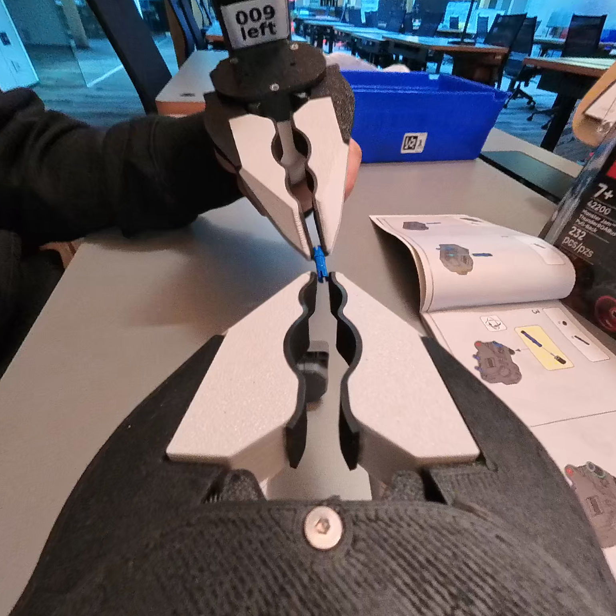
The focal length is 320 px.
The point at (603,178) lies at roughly 22.6 centimetres from the camera.
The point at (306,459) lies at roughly 17.5 centimetres from the camera.
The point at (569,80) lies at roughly 163.6 centimetres from the camera.
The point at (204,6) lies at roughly 457.6 centimetres from the camera.
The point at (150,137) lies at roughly 30.2 centimetres from the camera.
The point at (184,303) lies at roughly 26.5 centimetres from the camera.
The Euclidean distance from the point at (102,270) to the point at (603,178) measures 40.9 centimetres.
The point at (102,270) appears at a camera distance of 29.3 centimetres.
